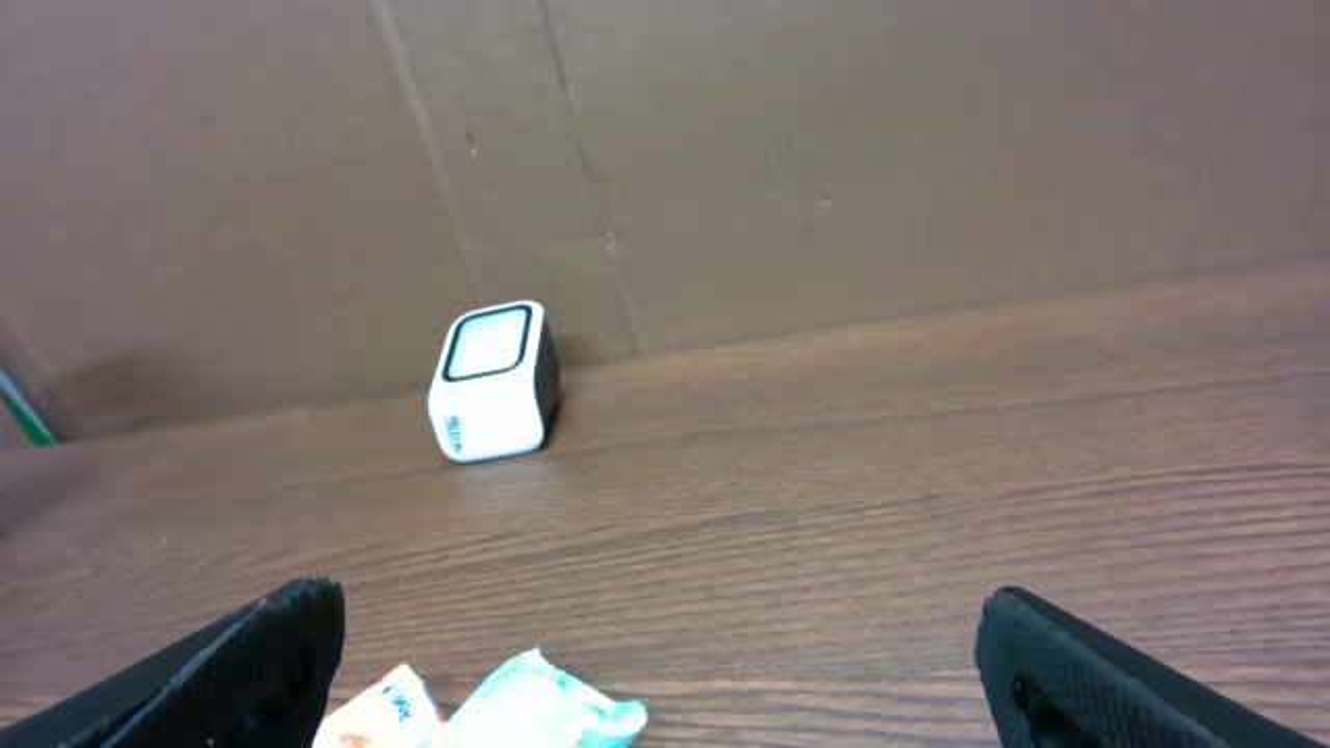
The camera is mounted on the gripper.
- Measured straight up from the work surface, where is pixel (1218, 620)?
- 0 centimetres
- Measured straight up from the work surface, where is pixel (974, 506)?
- 0 centimetres
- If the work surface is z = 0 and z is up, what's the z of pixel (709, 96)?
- 22 centimetres
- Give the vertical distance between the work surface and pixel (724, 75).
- 23 centimetres
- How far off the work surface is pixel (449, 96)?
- 27 centimetres
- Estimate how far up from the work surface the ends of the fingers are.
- 19 centimetres
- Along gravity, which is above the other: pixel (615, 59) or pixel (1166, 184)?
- pixel (615, 59)
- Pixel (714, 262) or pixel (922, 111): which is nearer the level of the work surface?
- pixel (714, 262)
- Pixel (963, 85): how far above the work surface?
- 18 centimetres
